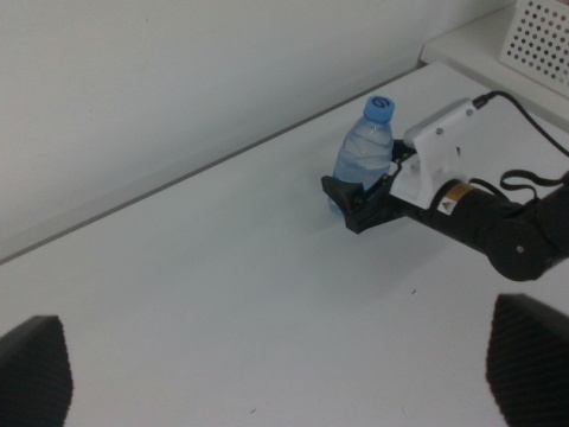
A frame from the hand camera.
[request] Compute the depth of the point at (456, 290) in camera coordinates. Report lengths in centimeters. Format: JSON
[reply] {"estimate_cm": 63.6}
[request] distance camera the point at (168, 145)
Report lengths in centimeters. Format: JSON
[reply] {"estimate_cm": 74.3}
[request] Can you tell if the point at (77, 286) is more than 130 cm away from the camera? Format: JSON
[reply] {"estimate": false}
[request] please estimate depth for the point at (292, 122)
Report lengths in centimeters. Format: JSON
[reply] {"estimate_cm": 89.4}
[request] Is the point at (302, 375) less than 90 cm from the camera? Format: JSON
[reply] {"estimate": true}
